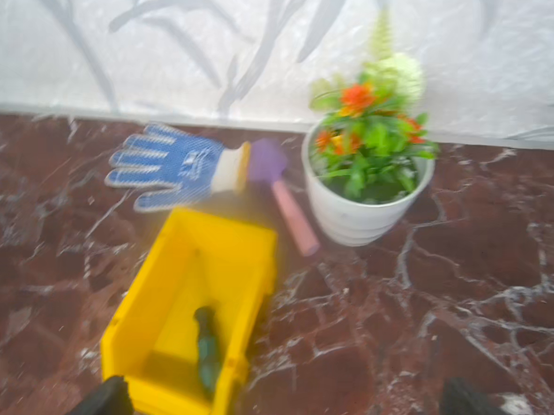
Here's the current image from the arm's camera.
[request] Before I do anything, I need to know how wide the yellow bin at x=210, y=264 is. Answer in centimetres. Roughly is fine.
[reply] ~13 centimetres
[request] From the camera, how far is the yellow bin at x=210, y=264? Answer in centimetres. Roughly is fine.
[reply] ~40 centimetres
